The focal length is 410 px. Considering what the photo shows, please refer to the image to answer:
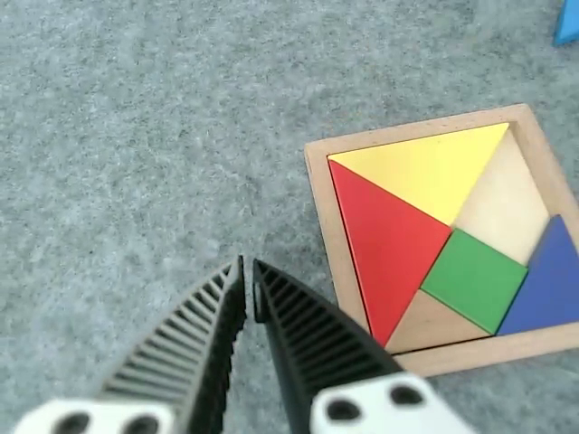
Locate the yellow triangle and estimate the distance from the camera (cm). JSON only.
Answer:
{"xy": [425, 176], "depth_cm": 19.3}

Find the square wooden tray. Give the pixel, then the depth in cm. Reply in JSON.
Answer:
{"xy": [407, 136], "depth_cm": 19.7}

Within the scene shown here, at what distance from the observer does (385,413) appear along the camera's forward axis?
0.234ft

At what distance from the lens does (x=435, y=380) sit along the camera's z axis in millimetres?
169

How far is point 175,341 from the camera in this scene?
9.5 centimetres

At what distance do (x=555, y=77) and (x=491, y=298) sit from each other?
12.6 cm

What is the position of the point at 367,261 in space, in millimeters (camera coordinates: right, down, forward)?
(37, 20, 181)

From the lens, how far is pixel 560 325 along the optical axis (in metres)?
0.173

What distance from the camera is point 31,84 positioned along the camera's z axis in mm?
217

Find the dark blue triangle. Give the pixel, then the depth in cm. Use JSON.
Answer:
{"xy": [547, 289], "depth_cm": 17.7}

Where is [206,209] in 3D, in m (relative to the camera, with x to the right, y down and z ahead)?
(-0.036, -0.003, 0.192)

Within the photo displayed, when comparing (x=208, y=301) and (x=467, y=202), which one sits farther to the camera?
(x=467, y=202)

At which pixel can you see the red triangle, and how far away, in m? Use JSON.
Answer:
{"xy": [389, 240], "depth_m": 0.183}

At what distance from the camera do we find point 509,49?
22.0cm

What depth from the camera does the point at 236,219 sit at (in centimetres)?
19.1

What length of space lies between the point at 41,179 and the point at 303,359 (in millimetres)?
169

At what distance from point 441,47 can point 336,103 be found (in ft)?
0.219

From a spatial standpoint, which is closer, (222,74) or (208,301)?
(208,301)

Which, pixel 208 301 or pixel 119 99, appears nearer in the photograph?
pixel 208 301

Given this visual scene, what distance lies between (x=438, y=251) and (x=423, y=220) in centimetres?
1.5

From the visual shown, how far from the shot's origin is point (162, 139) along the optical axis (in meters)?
0.204

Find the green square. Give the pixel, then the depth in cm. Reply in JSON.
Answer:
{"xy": [473, 278], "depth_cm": 17.8}
